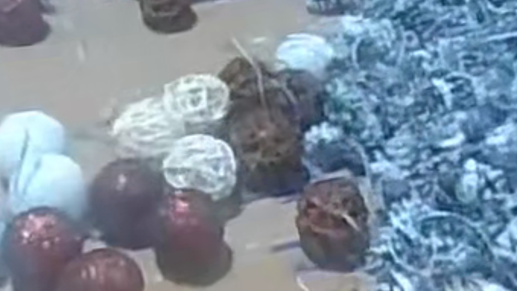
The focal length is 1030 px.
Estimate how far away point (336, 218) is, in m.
0.507
